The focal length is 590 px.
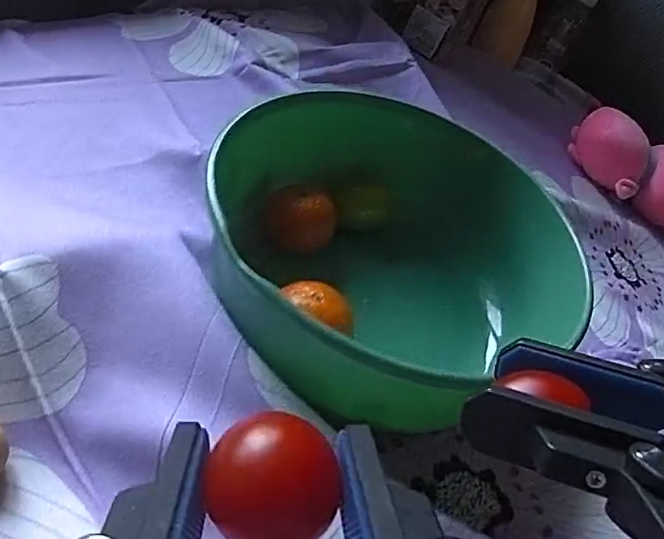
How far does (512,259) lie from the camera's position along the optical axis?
34.3 centimetres

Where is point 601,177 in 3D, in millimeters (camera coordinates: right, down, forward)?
(290, -99, 573)

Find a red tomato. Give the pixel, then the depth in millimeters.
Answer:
(274, 484), 99 millimeters

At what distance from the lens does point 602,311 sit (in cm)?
41.6

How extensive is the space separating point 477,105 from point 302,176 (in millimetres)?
320

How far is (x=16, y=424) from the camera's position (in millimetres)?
215

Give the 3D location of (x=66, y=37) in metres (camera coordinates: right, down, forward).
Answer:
(-0.225, -0.205, 0.439)

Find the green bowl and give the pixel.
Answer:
(467, 383)

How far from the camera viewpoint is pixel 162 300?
0.254 m

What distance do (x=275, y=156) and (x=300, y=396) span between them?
14.9 centimetres

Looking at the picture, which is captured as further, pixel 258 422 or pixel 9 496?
pixel 9 496

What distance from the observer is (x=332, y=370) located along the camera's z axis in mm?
222

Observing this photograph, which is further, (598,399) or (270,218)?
(270,218)

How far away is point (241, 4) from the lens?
1.854 ft

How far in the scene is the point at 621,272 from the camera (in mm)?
476

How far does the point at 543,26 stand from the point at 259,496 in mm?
786

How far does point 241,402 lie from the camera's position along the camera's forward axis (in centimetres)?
23.1

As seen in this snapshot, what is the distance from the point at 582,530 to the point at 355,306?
17.4cm

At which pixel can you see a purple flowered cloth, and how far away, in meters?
(51, 169), 0.328 meters

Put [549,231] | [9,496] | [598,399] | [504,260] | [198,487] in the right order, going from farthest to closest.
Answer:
[504,260] > [549,231] > [9,496] > [598,399] > [198,487]
